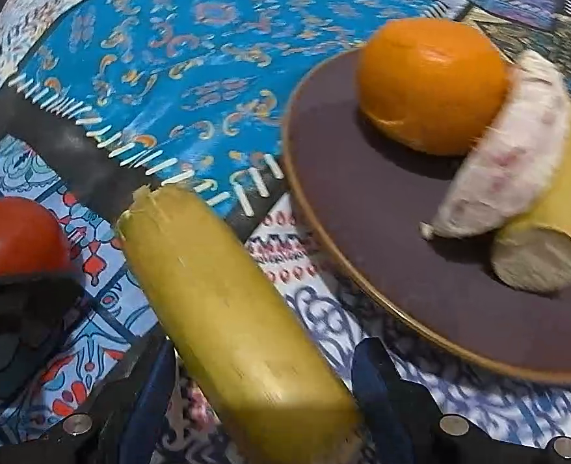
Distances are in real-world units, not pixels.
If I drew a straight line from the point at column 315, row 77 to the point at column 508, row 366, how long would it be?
14.6 cm
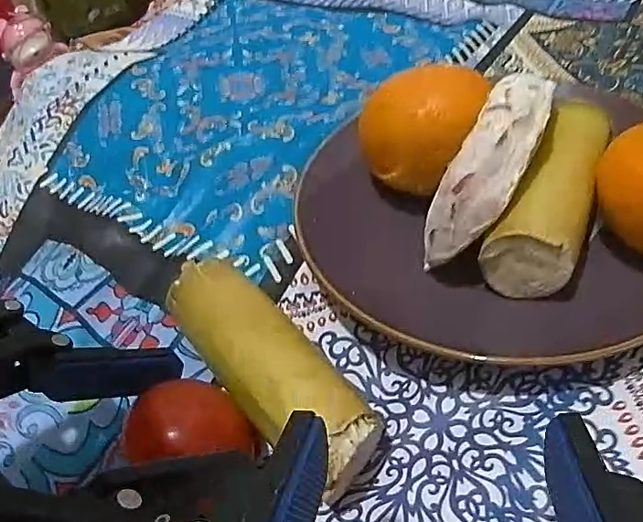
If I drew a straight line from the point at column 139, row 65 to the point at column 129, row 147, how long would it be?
8.2 cm
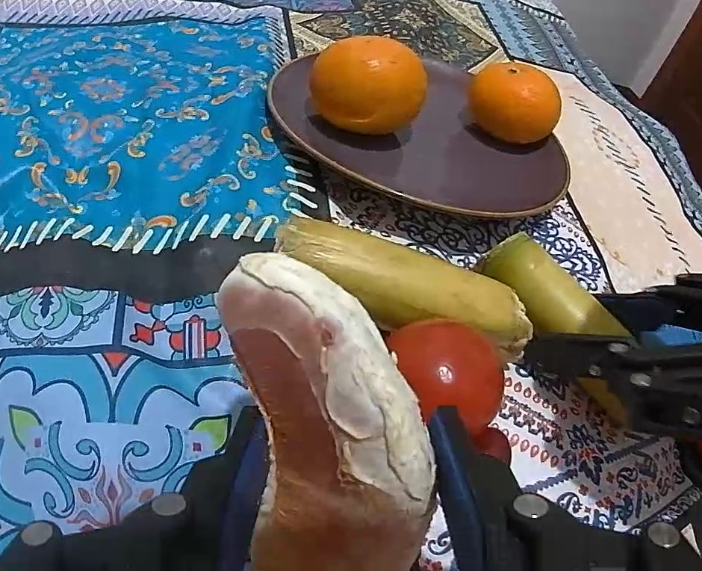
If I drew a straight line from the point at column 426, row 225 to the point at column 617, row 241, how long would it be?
14.8 cm
